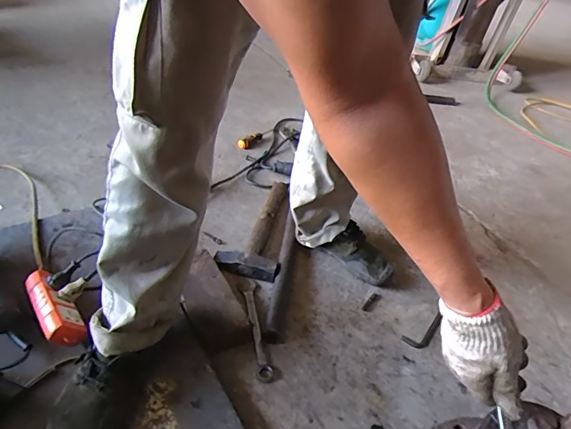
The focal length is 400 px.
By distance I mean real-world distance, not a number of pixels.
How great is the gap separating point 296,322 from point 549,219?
0.911m

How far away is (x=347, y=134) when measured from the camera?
29.8cm

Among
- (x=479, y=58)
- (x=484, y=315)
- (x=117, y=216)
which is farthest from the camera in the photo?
(x=479, y=58)

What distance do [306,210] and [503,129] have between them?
50.46 inches

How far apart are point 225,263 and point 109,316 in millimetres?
293

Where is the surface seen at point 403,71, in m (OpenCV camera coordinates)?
(0.086, -0.103, 0.292)

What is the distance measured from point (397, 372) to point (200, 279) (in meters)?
0.416

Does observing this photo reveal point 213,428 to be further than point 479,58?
No

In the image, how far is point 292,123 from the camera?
140.9 centimetres

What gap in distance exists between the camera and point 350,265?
35.33 inches

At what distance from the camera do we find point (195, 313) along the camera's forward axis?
74.1cm

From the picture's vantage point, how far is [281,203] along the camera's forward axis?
103.3 centimetres

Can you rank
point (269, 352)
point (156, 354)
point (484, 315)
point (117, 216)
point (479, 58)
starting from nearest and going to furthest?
point (484, 315) < point (117, 216) < point (156, 354) < point (269, 352) < point (479, 58)

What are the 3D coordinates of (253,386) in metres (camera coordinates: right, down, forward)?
(-0.056, 0.296, 0.695)

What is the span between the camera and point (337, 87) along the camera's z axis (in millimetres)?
269

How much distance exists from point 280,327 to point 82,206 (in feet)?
1.819

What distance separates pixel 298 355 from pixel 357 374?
113mm

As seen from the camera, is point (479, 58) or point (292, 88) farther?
point (479, 58)

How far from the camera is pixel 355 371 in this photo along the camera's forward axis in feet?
2.442

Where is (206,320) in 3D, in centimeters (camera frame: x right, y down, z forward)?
(-14.5, 19.4, 73.5)

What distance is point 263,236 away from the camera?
941 mm

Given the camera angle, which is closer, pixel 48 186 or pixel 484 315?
pixel 484 315

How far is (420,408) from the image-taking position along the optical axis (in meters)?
0.705
